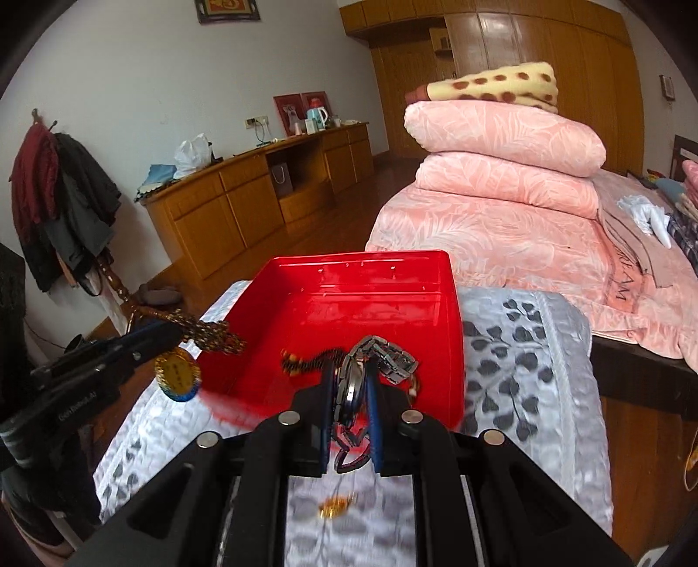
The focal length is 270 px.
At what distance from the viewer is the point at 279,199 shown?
181.3 centimetres

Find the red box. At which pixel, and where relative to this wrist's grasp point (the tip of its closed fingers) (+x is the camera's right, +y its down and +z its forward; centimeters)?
(370,279), offset (2.8, -6.0, 23.4)

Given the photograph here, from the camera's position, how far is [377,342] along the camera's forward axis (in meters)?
0.128

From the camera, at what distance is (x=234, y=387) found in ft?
0.930

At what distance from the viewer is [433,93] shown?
0.647m

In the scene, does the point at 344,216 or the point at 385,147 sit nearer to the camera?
the point at 344,216

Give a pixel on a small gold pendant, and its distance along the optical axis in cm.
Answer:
(333, 506), 16.8 cm

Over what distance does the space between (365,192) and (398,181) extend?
45.2 cm

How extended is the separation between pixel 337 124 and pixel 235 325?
2.477m

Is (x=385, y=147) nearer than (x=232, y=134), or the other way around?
(x=232, y=134)

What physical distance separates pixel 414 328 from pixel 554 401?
0.185 m

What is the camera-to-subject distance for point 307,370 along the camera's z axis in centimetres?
28.3

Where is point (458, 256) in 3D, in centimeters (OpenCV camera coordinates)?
(27.8, -10.5, 64.0)

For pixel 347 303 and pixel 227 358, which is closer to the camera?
pixel 227 358

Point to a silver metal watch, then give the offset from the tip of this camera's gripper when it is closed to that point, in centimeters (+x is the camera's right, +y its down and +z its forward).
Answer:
[388, 354], offset (1.7, -1.0, -0.6)

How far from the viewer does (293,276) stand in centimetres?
38.9

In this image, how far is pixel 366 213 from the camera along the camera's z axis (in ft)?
6.359

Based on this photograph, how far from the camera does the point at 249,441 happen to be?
0.061 metres

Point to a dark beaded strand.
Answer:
(305, 362)

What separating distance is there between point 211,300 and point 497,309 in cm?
142.7

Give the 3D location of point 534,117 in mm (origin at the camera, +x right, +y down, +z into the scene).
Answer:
(524, -509, 489)
